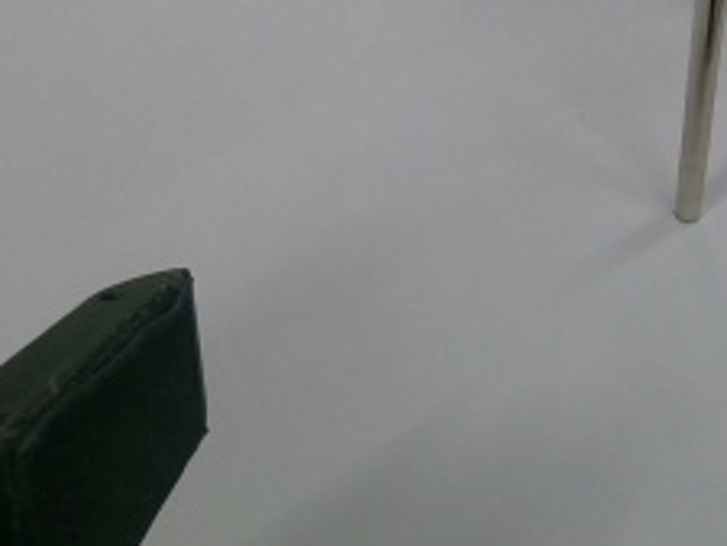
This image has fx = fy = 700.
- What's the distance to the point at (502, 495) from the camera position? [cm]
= 13
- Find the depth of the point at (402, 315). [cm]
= 16
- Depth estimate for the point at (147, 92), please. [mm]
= 233
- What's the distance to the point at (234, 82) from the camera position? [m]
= 0.23
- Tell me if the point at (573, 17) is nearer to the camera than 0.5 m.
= Yes.
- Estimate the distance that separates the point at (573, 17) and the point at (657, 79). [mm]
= 41
